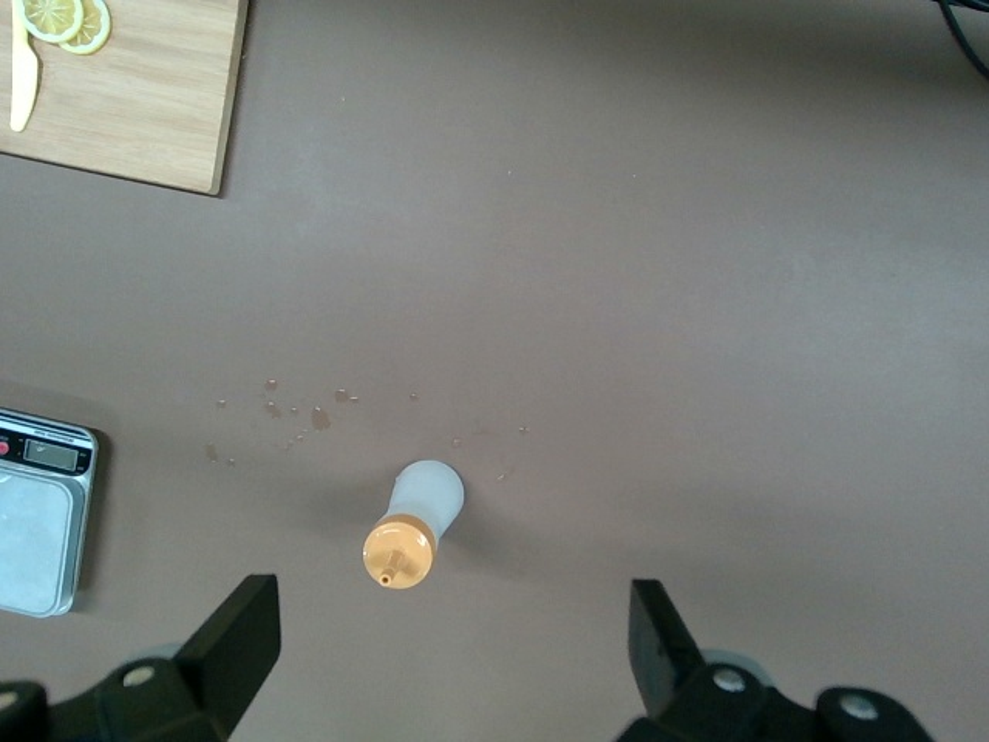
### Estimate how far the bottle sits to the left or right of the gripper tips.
Left 4.9 centimetres

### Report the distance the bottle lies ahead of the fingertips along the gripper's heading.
35.9 centimetres

